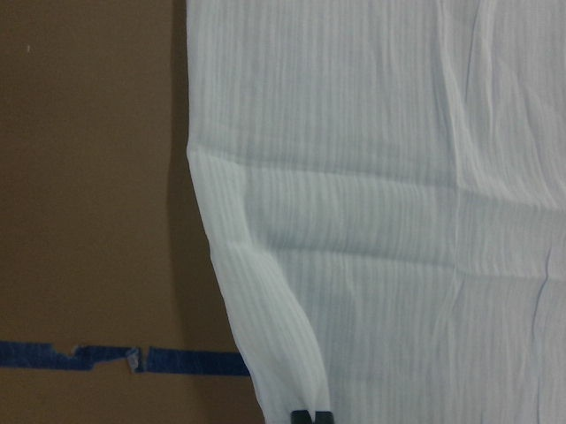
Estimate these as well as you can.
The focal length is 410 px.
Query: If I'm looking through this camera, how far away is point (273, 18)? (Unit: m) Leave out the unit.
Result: 0.210
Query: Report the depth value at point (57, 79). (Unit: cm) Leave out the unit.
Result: 18.0
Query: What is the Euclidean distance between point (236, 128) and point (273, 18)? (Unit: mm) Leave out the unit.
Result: 63
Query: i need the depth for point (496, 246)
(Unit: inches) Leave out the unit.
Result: 9.1
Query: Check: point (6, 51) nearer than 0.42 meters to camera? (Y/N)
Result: Y.
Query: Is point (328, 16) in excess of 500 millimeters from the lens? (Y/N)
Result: N.
